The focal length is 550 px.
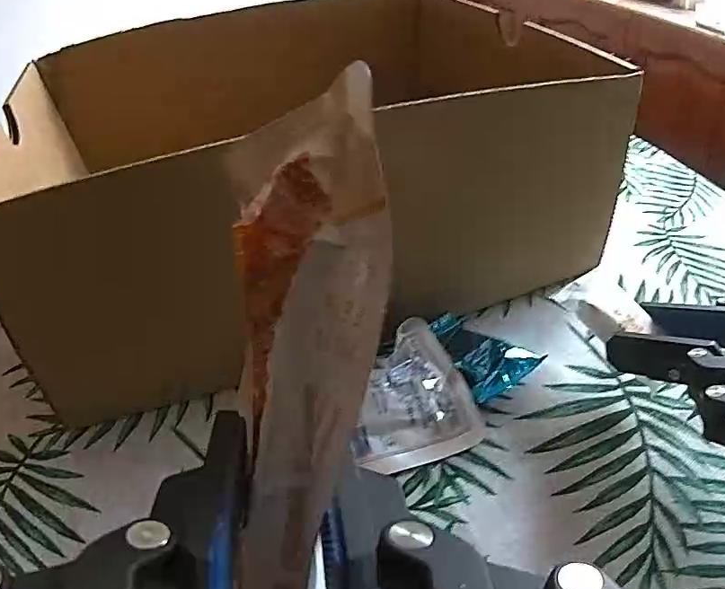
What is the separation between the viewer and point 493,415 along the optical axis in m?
0.234

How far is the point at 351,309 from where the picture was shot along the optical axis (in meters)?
0.085

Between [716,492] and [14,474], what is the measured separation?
310 mm

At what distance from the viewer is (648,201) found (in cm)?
37.0

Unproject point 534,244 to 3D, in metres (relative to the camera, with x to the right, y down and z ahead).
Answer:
(0.088, -0.025, 0.270)

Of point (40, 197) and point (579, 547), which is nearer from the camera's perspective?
point (40, 197)

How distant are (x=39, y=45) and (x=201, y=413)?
1878mm

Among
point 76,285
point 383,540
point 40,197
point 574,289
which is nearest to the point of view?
point 383,540

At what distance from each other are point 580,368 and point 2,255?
0.829ft

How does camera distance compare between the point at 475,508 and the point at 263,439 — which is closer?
the point at 263,439

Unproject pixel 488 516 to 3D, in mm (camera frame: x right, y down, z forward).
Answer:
(50, 84, 196)

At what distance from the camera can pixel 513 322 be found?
28.0cm

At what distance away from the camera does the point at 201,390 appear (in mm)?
240

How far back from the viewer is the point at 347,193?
0.084 meters

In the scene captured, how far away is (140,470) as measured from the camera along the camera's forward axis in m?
0.211

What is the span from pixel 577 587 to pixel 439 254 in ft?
0.617

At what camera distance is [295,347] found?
0.287 ft

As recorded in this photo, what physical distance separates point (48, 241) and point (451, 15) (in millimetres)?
321

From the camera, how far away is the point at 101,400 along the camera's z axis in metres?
0.219

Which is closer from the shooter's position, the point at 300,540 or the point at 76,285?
the point at 300,540

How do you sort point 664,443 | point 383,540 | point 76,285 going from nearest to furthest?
point 383,540
point 76,285
point 664,443

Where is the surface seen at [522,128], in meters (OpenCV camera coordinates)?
(0.068, -0.068, 0.218)

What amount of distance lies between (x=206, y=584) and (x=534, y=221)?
0.757ft
